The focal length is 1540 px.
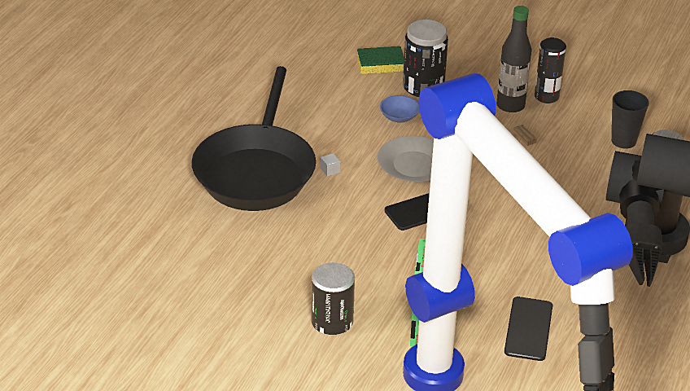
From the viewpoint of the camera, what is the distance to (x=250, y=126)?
10.058 feet

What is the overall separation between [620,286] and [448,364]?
41.3 centimetres

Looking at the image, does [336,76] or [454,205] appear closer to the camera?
[454,205]

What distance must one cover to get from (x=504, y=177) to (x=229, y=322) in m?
0.73

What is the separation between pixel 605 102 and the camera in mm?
3230

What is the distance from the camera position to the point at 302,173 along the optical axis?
3011mm

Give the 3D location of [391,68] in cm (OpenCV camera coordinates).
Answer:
(10.0, -27.0, 329.0)

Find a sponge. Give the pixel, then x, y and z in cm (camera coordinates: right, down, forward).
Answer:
[380,59], at (7.5, -28.9, 328.8)

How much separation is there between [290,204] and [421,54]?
449 millimetres

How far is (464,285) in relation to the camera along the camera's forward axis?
8.064 ft

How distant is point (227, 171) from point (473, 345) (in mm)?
649

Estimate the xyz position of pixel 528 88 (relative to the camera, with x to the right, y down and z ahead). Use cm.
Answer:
(38.8, -22.6, 326.3)

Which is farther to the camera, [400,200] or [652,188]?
[400,200]

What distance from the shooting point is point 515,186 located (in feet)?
7.03

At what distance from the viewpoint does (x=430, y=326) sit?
8.187ft

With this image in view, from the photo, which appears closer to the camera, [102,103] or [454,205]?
[454,205]

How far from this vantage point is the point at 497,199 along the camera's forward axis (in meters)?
2.97

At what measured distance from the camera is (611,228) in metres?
2.07

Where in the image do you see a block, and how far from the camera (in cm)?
[329,164], 300.1 cm
